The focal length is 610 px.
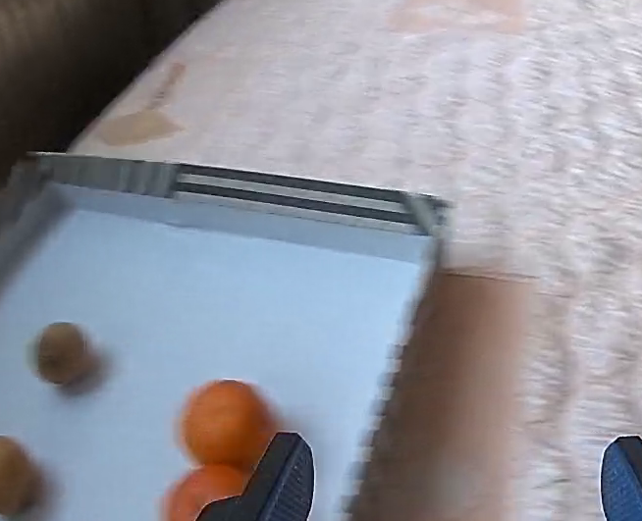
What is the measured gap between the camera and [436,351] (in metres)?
0.220

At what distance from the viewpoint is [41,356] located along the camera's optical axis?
21.8cm

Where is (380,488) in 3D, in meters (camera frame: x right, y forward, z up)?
(0.017, 0.185, -0.073)

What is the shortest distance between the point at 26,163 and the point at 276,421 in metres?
0.198

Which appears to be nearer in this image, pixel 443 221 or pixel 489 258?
pixel 443 221

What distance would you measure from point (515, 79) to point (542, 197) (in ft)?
0.395

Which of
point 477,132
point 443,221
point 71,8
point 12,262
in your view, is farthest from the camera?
point 71,8

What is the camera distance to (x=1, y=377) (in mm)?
240

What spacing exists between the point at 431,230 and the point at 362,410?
0.253 feet

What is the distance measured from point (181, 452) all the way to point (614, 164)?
251 mm

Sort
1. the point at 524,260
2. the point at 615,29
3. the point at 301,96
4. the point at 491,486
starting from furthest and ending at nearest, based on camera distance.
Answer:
the point at 615,29
the point at 301,96
the point at 524,260
the point at 491,486

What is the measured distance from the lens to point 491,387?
20.5 cm

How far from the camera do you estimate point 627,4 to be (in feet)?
1.473

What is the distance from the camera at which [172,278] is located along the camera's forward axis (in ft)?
0.873

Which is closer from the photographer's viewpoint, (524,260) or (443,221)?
(443,221)

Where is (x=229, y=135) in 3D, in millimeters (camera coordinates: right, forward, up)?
(-55, 347, 72)

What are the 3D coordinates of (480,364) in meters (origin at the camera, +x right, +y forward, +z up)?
(0.058, 0.213, -0.038)

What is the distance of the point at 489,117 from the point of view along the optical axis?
1.082ft

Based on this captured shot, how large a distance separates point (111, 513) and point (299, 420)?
76 millimetres

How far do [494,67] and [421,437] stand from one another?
270 mm

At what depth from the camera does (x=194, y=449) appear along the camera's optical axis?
18.1cm

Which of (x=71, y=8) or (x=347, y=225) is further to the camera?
(x=71, y=8)

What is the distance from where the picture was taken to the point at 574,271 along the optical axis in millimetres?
239
